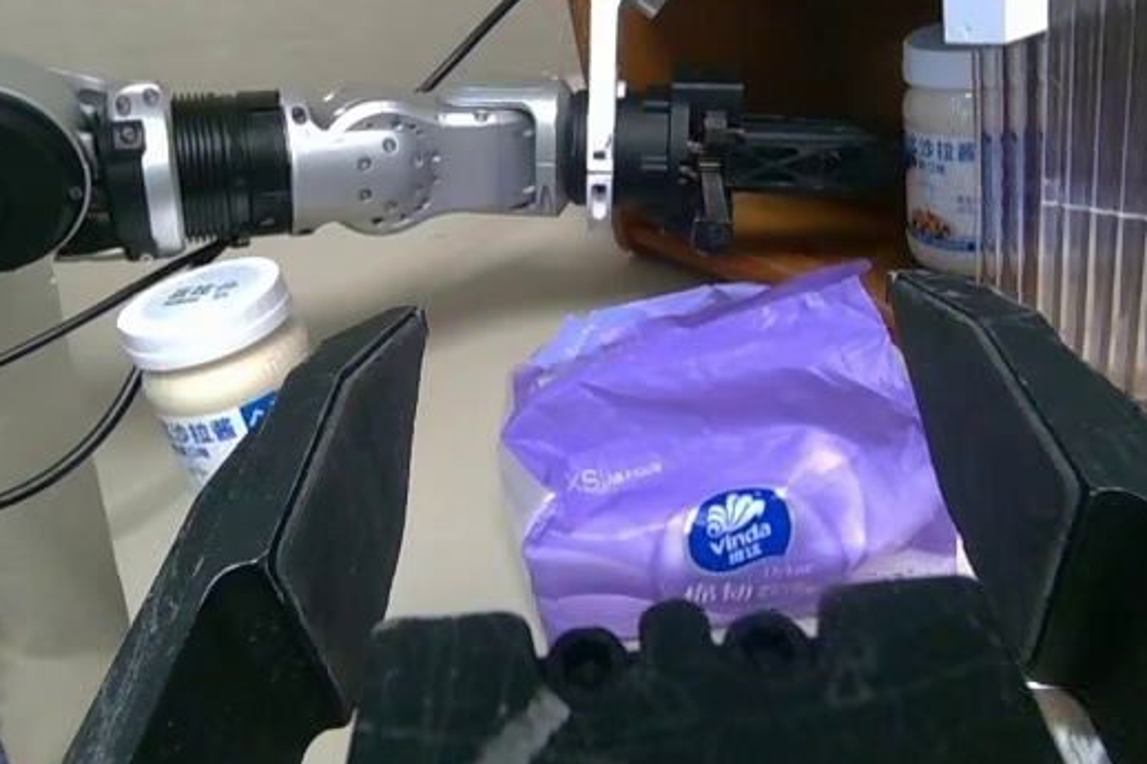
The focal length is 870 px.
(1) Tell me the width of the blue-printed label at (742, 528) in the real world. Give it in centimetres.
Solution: Around 1.7 centimetres
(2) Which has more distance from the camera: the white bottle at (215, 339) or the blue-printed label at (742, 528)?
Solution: The white bottle
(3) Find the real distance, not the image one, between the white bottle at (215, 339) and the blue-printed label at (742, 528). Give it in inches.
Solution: Around 6.7 inches
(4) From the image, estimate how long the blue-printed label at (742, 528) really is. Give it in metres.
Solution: Around 0.025 metres
